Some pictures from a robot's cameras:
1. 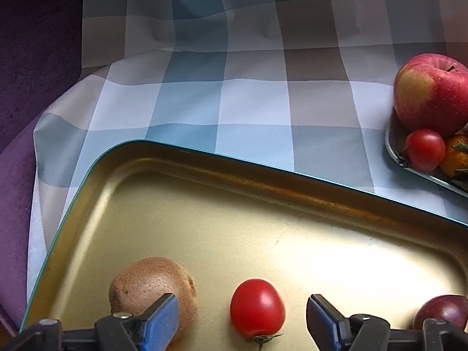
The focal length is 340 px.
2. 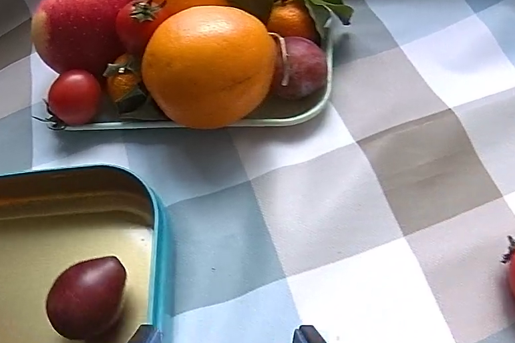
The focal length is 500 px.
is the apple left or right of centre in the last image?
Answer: Left.
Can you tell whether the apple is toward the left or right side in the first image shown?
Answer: Right.
